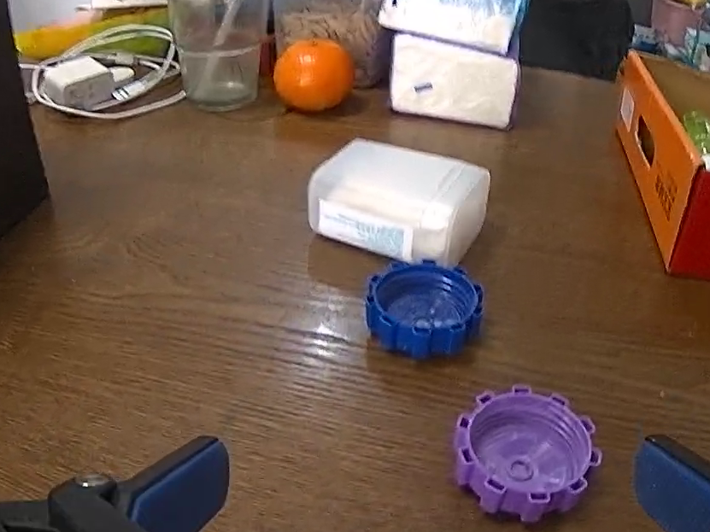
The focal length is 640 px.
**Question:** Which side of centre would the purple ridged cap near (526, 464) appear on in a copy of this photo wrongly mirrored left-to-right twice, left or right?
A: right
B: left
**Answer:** A

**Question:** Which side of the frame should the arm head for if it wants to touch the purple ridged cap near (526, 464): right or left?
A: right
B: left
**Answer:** A

